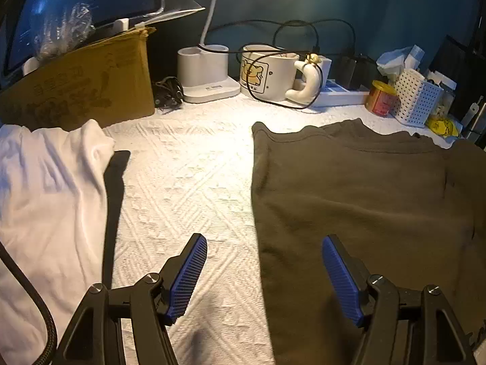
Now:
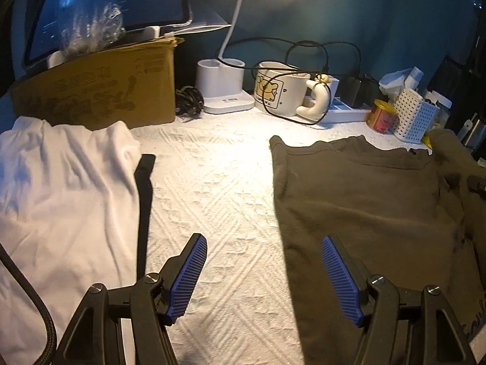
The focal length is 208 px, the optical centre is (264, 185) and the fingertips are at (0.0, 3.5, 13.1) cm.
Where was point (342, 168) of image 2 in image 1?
[335, 155]
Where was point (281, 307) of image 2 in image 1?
[252, 320]
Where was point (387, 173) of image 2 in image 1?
[387, 159]
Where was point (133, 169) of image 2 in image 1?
[102, 168]
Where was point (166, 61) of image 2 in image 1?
[138, 52]
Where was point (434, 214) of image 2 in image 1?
[441, 205]
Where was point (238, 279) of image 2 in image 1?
[205, 286]
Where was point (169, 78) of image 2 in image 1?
[143, 70]
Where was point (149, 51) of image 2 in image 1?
[119, 45]
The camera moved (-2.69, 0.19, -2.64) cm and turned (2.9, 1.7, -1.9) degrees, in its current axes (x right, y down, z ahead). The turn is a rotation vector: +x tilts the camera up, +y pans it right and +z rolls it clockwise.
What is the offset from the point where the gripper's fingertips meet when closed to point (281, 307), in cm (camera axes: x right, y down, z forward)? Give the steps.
Match in image 1: (252, 320)
Lens distortion: too large to triangulate
Depth ~ 14.0 cm
Right of the camera ~ 1.3 cm
Down from the camera ~ 9.4 cm
From the fingertips = (right, down, depth) - fingertips = (1.3, 9.4, 14.0) - (0.0, 3.5, 13.1) = (1.3, 5.9, 0.9) cm
Is that point where the fingertips would close? no
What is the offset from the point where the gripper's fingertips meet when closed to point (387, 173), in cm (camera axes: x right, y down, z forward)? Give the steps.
Match in image 1: (387, 159)
Lens distortion: too large to triangulate
Depth ~ 27.9 cm
Right of the camera ~ 18.8 cm
Down from the camera ~ -1.9 cm
From the fingertips = (right, down, depth) - fingertips = (18.8, -1.9, 27.9) - (0.0, 3.5, 13.1) = (18.8, -5.4, 14.8) cm
Is that point where the fingertips would close? no
